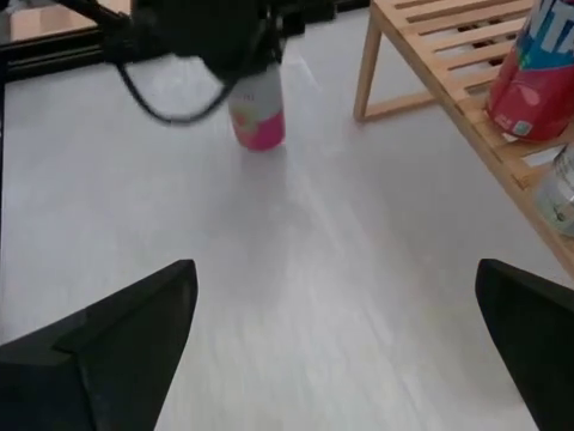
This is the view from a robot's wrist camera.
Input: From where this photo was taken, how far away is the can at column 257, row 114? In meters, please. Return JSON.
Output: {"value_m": 0.450}
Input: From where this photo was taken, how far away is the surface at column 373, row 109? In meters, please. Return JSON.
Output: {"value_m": 0.536}
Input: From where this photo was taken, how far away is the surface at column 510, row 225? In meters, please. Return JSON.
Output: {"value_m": 0.447}
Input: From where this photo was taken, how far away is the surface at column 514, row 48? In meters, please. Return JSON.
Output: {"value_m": 0.263}
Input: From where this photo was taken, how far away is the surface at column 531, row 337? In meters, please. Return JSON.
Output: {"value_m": 0.083}
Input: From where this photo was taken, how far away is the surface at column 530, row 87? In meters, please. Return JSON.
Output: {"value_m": 0.259}
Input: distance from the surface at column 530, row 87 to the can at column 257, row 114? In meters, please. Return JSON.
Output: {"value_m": 0.279}
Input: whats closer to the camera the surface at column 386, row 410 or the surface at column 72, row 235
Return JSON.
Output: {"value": "surface at column 386, row 410"}
